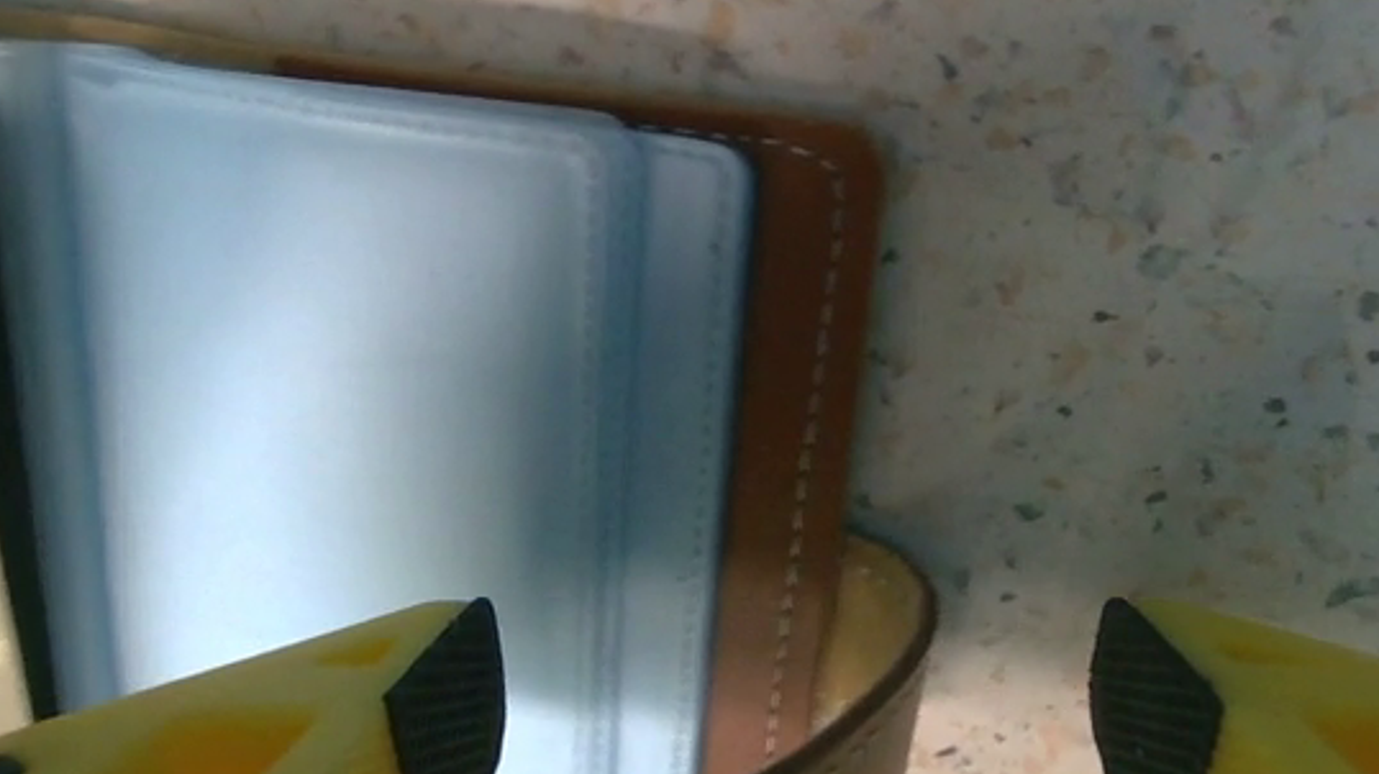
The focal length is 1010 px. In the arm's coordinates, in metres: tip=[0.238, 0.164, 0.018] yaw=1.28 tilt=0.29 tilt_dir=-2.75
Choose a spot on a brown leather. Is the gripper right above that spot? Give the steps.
Brown leather: at (816, 165)
Going straight down, the gripper lands at: (797, 652)
Offset right in the picture ≈ 0.000 m
Offset up in the picture ≈ 0.044 m
Picture right, in the arm's axes = (cos(yaw), sin(yaw)) = (cos(1.28), sin(1.28)) = (0.287, 0.958)
Picture up, in the arm's axes = (-sin(yaw), cos(yaw)) = (-0.958, 0.287)
Move = offset right × picture right + offset up × picture up = 0.000 × (0.287, 0.958) + 0.044 × (-0.958, 0.287) = (-0.042, 0.013) m
Goal = tip + move = (0.238, 0.164) + (-0.042, 0.013) = (0.196, 0.177) m
Length of the move = √((-0.042)² + 0.013²) = 0.044 m
Lined up (within 0.02 m)? 0.044 ≥ 0.02, so no
